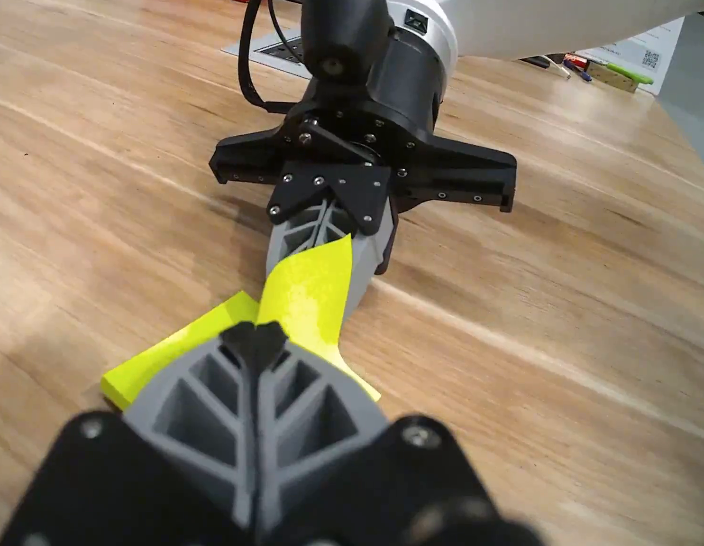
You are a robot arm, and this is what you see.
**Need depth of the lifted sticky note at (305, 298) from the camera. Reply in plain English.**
Roughly 17.9cm from the viewpoint.

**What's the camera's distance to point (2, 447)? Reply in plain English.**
About 13.2cm.

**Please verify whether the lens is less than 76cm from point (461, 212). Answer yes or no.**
Yes

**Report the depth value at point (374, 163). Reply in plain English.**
20.5cm or so.

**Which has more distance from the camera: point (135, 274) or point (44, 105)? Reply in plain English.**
Point (44, 105), by depth.

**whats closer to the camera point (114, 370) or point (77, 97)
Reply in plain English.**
Point (114, 370) is in front.

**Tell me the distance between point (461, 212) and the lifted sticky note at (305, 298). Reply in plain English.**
Around 19.4cm, point to point.

